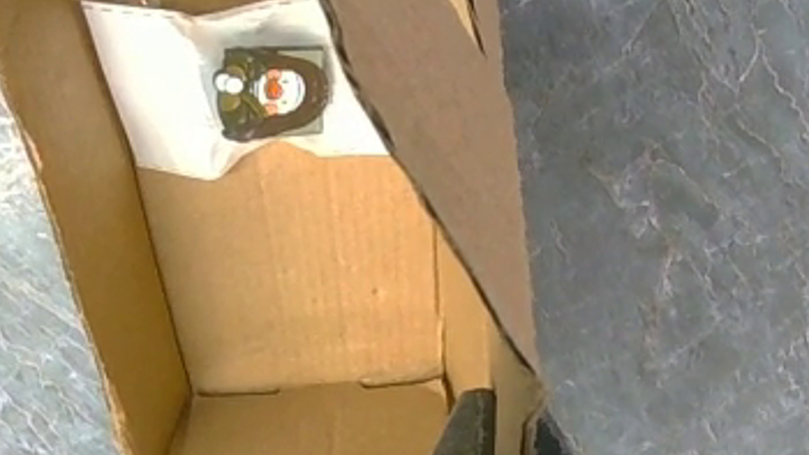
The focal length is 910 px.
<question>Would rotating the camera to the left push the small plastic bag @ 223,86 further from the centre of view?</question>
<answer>no</answer>
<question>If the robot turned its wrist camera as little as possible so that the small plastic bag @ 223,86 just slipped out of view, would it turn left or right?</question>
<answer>right</answer>
